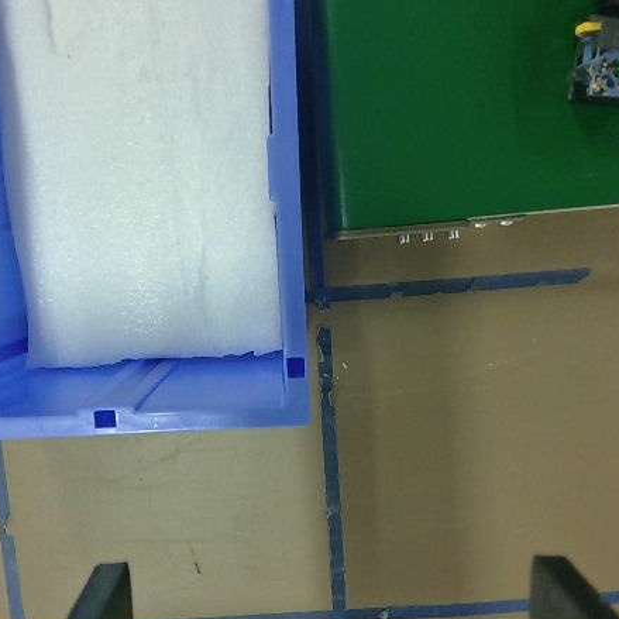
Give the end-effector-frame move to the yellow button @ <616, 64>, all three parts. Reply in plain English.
Expressed in the hand's own frame, the displacement to the yellow button @ <616, 64> is 16.9 centimeters right, 18.3 centimeters up and 21.2 centimeters forward.
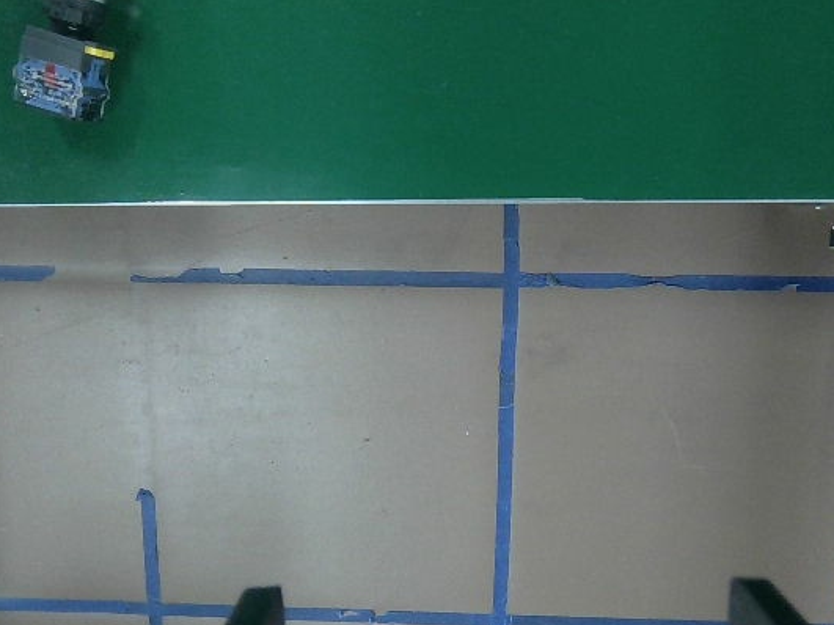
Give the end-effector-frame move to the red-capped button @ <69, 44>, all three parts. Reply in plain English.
Expressed in the hand's own frame, the displacement to the red-capped button @ <69, 44> is 20.4 centimeters left, 18.0 centimeters up and 22.9 centimeters forward.
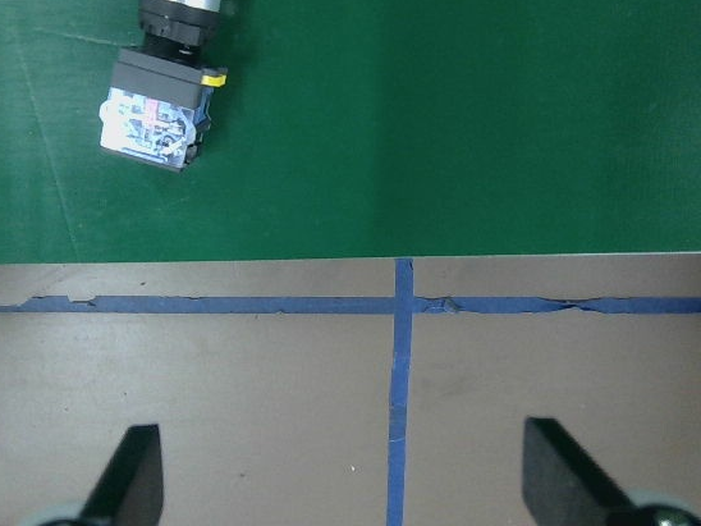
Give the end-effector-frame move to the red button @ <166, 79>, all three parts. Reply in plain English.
Expressed in the hand's own frame, the displacement to the red button @ <166, 79> is 5.9 centimeters left, 10.1 centimeters up and 6.9 centimeters forward.
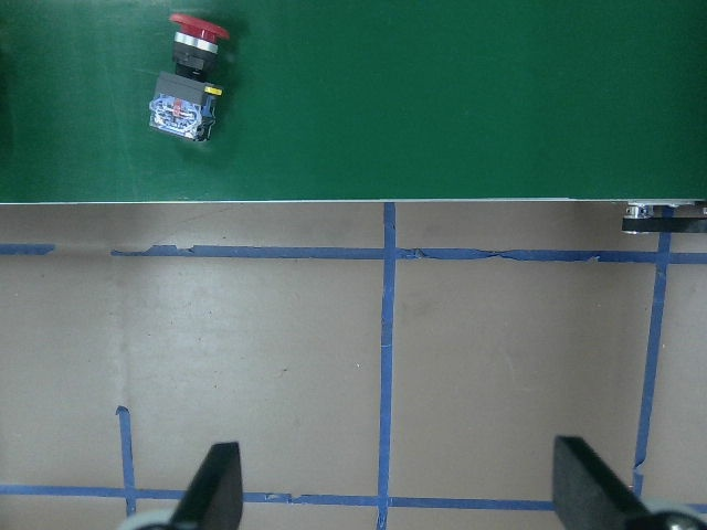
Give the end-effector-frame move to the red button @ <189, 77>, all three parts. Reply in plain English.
Expressed in the hand's own frame, the displacement to the red button @ <189, 77> is 12.9 centimeters left, 16.6 centimeters up and 21.8 centimeters forward.
